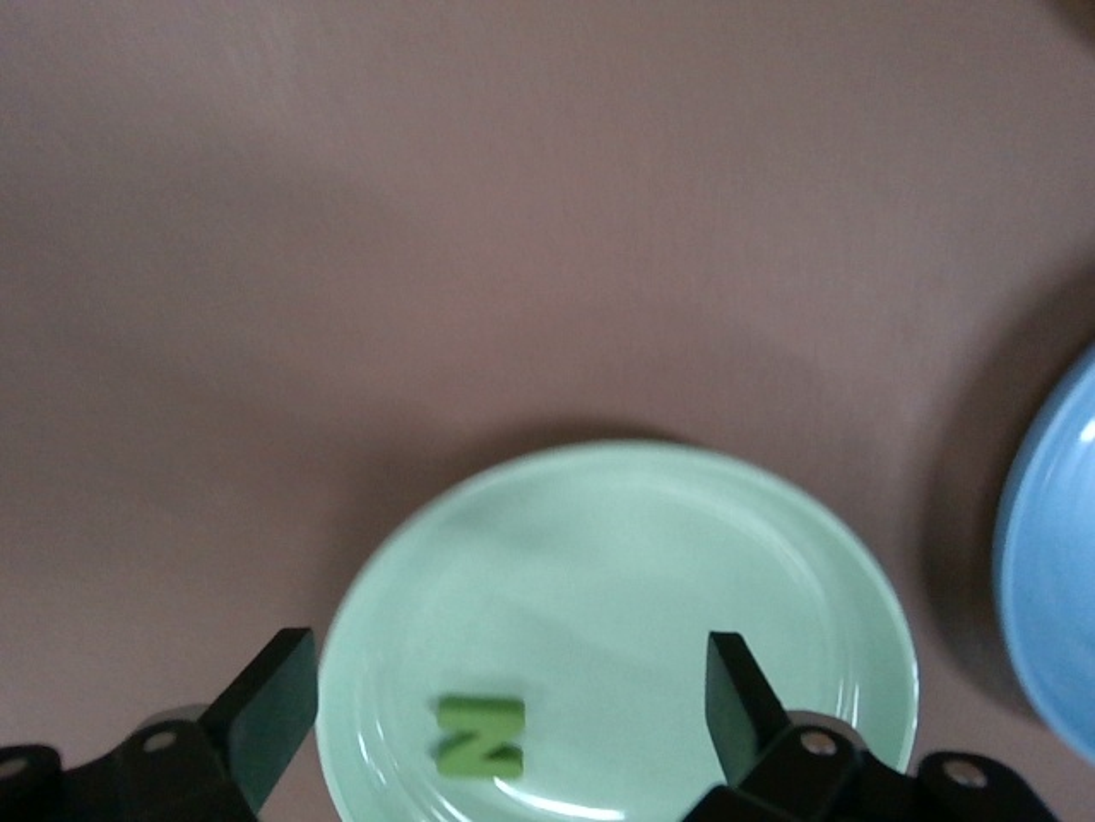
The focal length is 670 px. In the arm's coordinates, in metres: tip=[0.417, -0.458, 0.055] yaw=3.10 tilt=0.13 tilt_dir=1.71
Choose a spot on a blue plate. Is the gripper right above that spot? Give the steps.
Blue plate: pixel (1047, 506)
Going straight down, the gripper lands at: (517, 563)
Gap right in the image ≈ 0.176 m
Gap up in the image ≈ 0.017 m
Image right, in the arm's axes = (cos(yaw), sin(yaw)) = (cos(3.10), sin(3.10)) = (-0.999, 0.042)
Image up, in the arm's axes = (-sin(yaw), cos(yaw)) = (-0.042, -0.999)
Move = gap right * image right + gap up * image up = 0.176 * (-0.999, 0.042) + 0.017 * (-0.042, -0.999) = (-0.177, -0.010) m
New position = tip + move = (0.417, -0.458) + (-0.177, -0.010) = (0.240, -0.468) m
Length of the move = sqrt((-0.177)^2 + (-0.010)^2) = 0.177 m
Lined up (within 0.02 m)? 0.177 >= 0.02, so no
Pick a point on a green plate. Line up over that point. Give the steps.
Green plate: pixel (565, 583)
Going straight down, the gripper lands at: (517, 563)
Gap right in the image ≈ 0.015 m
Gap up in the image ≈ -0.008 m
Image right, in the arm's axes = (cos(yaw), sin(yaw)) = (cos(3.10), sin(3.10)) = (-0.999, 0.042)
Image up, in the arm's axes = (-sin(yaw), cos(yaw)) = (-0.042, -0.999)
Move = gap right * image right + gap up * image up = 0.015 * (-0.999, 0.042) + (-0.008) * (-0.042, -0.999) = (-0.015, 0.009) m
New position = tip + move = (0.417, -0.458) + (-0.015, 0.009) = (0.402, -0.449) m
Length of the move = sqrt((-0.015)^2 + 0.009^2) = 0.017 m
Already lined up (within 0.02 m)? 0.017 < 0.02, so yes
